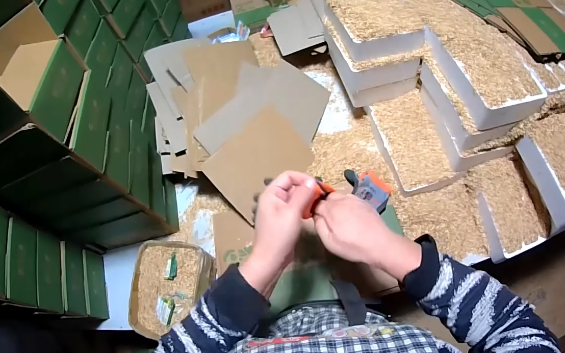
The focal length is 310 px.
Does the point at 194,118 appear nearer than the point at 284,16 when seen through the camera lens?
Yes

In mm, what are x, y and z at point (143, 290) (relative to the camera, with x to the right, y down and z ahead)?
(-337, 276, 670)

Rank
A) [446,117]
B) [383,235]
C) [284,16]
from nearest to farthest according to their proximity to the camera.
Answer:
[383,235] → [446,117] → [284,16]

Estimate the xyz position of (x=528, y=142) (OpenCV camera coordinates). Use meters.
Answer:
(0.535, -0.072, 0.526)

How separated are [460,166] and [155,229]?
75.2 centimetres

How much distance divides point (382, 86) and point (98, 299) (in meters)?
0.94

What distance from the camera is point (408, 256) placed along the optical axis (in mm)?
361

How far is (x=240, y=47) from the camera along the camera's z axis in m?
0.88

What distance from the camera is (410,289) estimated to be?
0.37 m

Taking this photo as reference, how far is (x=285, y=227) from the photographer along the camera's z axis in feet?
1.19

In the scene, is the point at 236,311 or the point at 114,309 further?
the point at 114,309

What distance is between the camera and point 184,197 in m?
0.84

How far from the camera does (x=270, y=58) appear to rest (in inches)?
37.70

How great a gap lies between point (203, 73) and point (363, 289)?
63.2 cm

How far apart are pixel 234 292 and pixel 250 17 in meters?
1.02

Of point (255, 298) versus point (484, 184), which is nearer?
point (255, 298)

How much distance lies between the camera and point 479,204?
0.63 metres

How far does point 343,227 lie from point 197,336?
230 millimetres

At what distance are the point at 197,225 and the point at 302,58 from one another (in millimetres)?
575

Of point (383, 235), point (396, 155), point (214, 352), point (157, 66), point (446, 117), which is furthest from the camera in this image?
point (157, 66)

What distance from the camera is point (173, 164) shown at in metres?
0.74

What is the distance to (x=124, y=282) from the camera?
2.508ft

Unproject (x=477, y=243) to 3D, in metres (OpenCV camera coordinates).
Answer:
(0.467, 0.164, 0.635)
